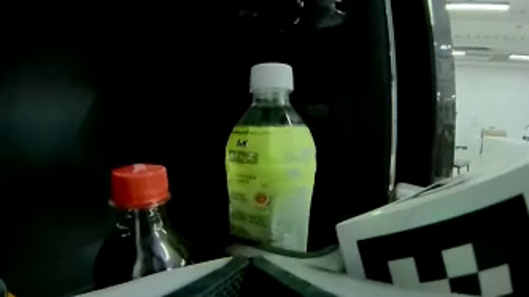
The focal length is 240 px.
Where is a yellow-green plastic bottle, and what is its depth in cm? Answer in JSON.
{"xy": [270, 146], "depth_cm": 13.4}
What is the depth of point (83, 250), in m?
0.275
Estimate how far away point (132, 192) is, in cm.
10.6
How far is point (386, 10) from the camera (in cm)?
18.4
